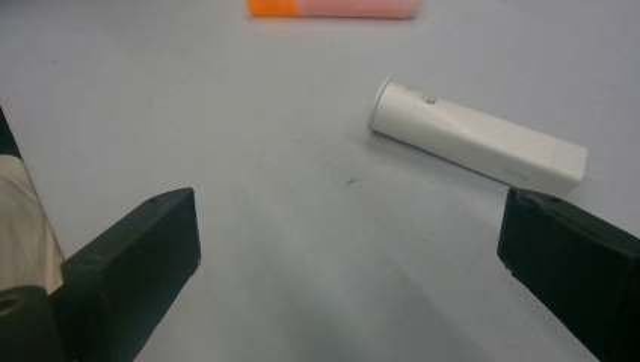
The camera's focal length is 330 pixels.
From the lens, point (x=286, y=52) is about 21 centimeters away.
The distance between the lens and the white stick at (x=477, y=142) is 14 centimeters.
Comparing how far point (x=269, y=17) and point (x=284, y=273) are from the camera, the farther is point (x=269, y=17).
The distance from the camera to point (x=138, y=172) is 17 centimeters.
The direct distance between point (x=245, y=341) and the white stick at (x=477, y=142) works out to 12 centimeters.
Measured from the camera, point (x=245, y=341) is 12 centimeters away.
